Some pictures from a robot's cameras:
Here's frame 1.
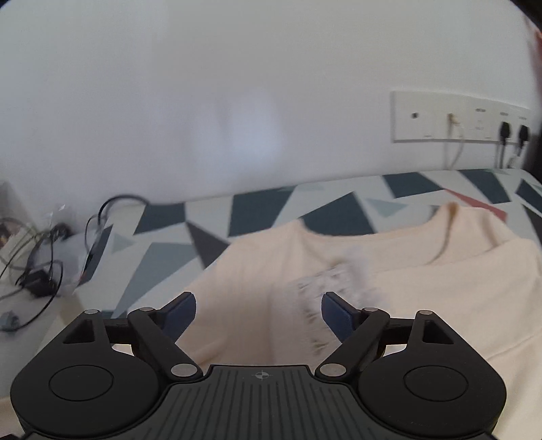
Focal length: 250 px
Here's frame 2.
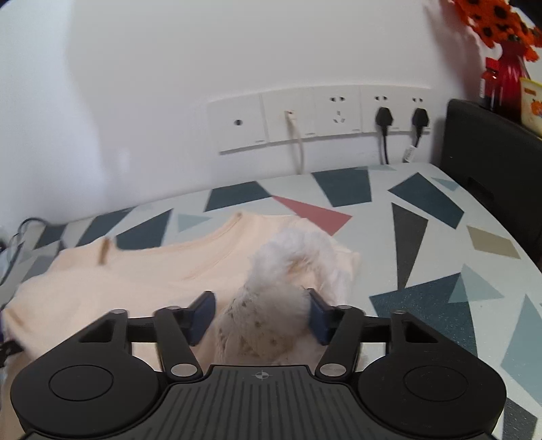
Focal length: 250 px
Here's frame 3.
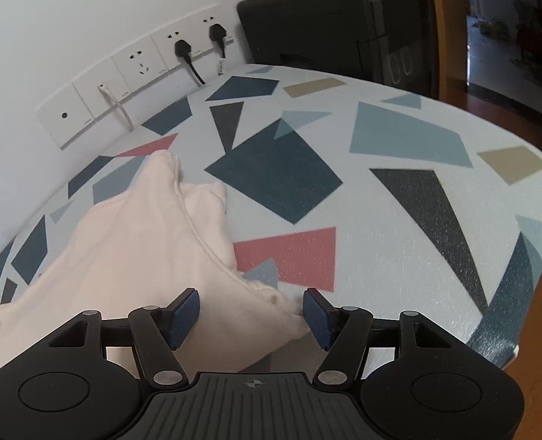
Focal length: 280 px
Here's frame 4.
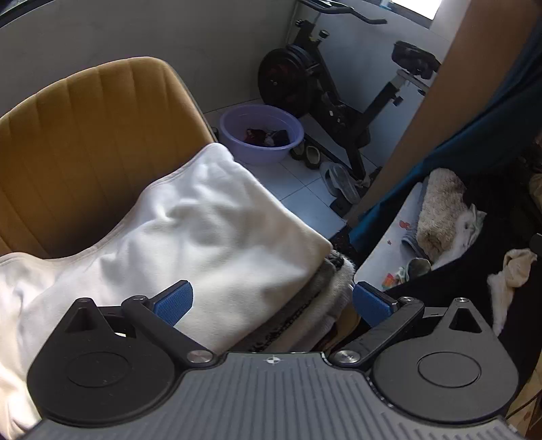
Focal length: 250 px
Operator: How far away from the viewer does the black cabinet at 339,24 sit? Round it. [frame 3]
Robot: about 34 centimeters
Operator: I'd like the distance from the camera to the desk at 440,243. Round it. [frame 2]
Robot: about 25 centimeters
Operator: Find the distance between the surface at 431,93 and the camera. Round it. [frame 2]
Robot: about 35 centimeters
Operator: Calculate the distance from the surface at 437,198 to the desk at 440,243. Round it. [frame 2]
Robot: about 12 centimeters
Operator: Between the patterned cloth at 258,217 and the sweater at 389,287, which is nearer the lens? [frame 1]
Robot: the sweater
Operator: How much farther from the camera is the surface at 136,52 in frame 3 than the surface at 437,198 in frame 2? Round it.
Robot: 9 centimeters
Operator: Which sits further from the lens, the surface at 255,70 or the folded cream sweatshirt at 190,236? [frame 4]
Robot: the surface at 255,70
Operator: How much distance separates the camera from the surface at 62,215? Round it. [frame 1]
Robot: about 48 centimeters
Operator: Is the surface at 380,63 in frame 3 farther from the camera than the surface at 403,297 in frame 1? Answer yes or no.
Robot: yes
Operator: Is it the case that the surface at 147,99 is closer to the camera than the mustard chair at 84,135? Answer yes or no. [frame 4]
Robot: no
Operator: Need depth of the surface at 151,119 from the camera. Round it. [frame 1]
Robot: about 37 centimeters
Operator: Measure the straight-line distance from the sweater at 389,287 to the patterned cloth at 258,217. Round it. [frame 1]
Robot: about 22 centimeters
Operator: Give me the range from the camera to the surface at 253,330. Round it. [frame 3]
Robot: about 13 centimeters
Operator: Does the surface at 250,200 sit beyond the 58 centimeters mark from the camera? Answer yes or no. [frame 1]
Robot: no
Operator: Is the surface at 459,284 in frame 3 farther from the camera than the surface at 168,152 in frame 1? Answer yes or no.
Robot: no
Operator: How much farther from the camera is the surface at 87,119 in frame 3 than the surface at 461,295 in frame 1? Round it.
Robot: 21 centimeters
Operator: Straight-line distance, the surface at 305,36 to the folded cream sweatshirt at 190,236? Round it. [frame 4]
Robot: about 134 centimeters
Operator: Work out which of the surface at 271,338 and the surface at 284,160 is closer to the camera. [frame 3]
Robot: the surface at 271,338
